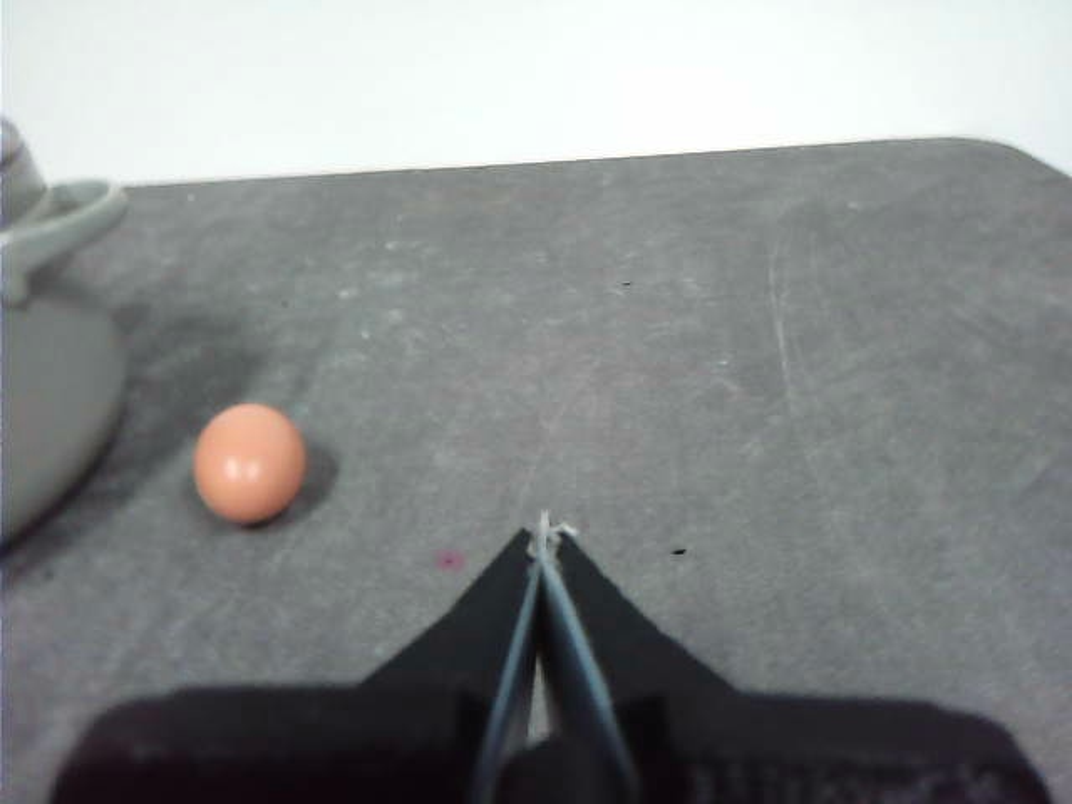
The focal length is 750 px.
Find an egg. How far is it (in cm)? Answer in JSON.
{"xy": [248, 464], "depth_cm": 29.8}
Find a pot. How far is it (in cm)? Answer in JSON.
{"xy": [51, 386], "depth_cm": 30.0}
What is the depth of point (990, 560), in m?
0.277
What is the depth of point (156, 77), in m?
0.667
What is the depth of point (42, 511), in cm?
30.6
